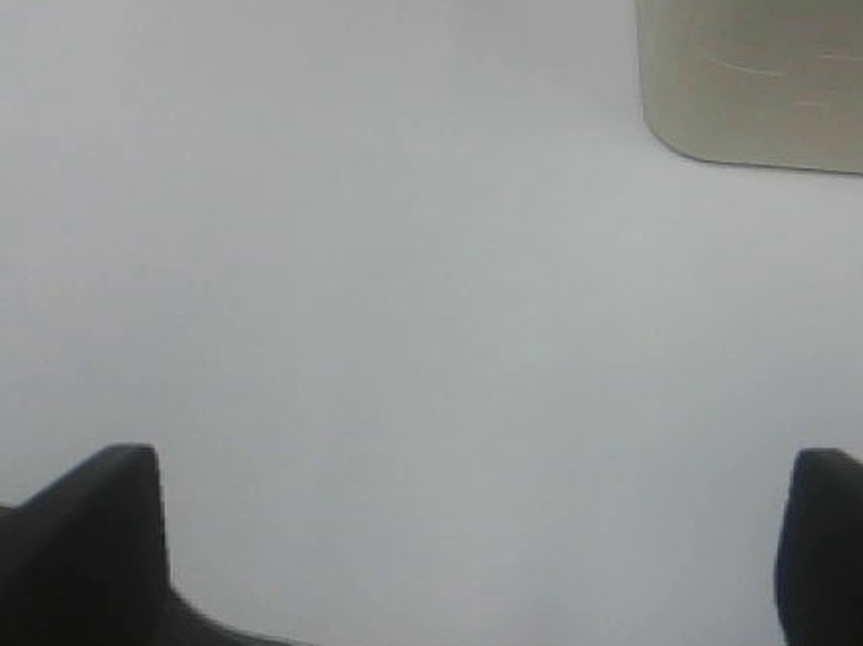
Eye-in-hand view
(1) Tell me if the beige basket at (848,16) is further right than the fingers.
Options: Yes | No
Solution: Yes
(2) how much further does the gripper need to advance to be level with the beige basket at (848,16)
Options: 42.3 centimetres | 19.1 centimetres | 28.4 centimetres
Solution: 28.4 centimetres
